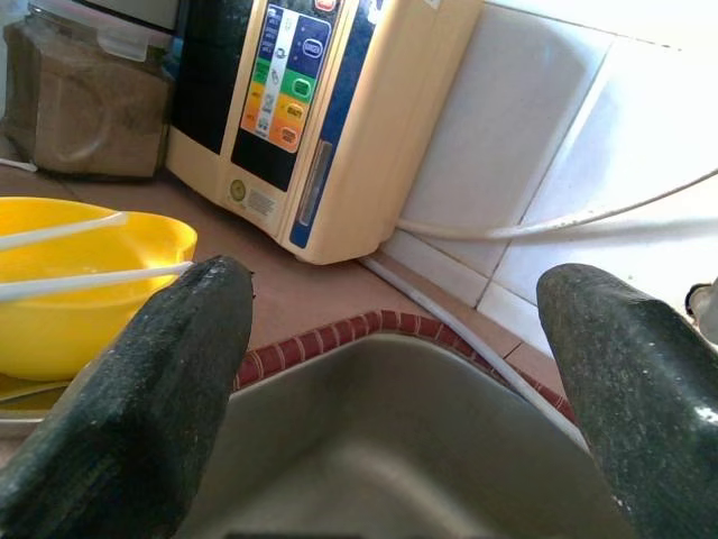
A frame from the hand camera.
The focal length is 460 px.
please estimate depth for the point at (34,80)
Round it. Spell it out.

thirty-seven centimetres

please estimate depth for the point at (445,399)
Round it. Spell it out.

thirty-nine centimetres

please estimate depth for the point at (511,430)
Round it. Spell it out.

thirty-six centimetres

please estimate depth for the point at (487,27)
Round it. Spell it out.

forty-three centimetres

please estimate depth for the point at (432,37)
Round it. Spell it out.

thirty-five centimetres

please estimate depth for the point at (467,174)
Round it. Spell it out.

forty-five centimetres

